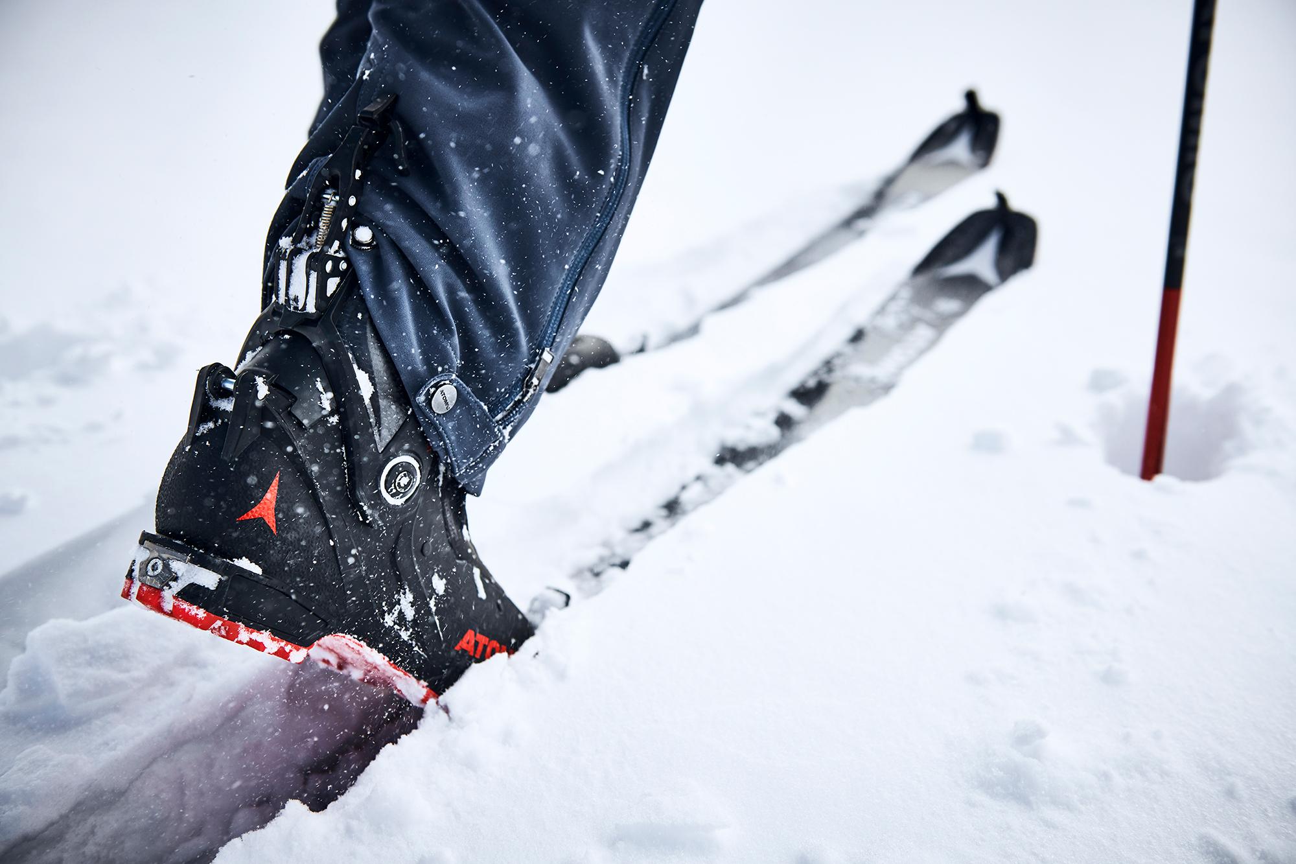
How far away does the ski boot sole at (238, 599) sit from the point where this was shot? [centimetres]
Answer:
48.8
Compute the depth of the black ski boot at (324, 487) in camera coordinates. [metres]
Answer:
0.514
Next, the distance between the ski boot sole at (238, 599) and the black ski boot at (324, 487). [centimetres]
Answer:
8.1
